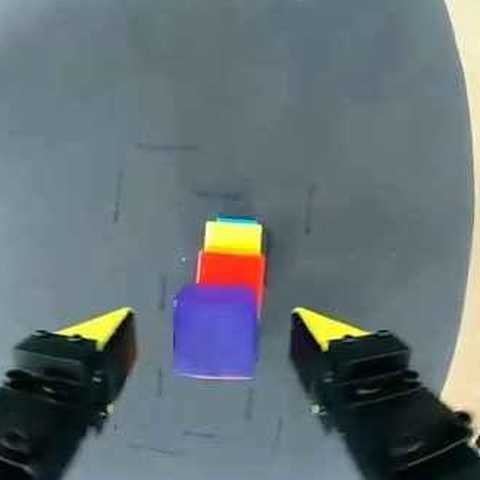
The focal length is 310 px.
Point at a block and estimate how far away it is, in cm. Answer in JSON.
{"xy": [238, 238], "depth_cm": 16.5}
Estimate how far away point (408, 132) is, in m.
0.252
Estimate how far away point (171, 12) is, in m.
0.272
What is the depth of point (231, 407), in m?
0.242
